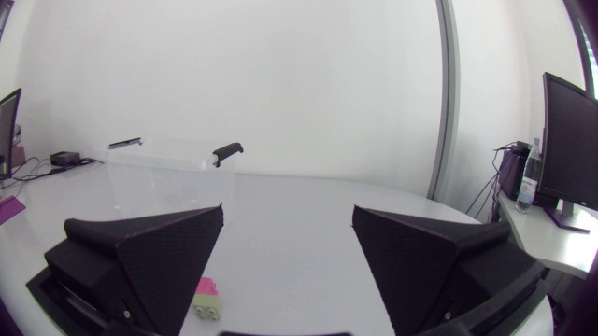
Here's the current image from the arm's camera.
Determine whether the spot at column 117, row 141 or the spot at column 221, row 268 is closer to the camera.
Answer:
It's the spot at column 221, row 268.
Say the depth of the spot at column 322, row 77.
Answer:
0.736 metres, roughly.
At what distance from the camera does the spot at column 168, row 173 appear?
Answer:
Maybe 0.282 metres.
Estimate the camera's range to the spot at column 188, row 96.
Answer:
0.729 metres.
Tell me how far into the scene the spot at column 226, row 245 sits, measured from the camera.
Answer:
It's 0.365 metres away.
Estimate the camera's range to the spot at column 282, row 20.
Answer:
Around 0.678 metres.
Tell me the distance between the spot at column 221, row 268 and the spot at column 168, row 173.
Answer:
Somewhere around 0.174 metres.
